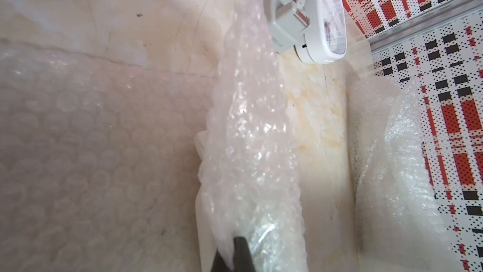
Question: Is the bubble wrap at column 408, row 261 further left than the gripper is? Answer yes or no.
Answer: No

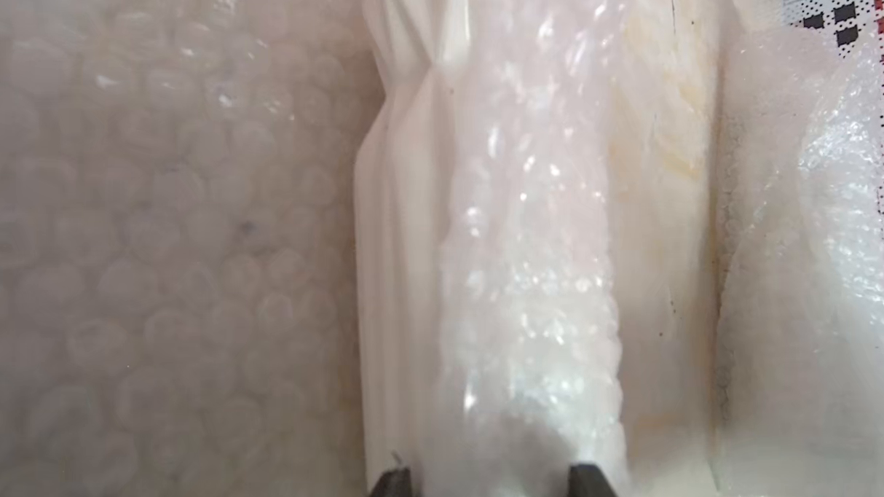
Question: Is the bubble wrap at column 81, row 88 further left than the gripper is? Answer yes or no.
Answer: Yes

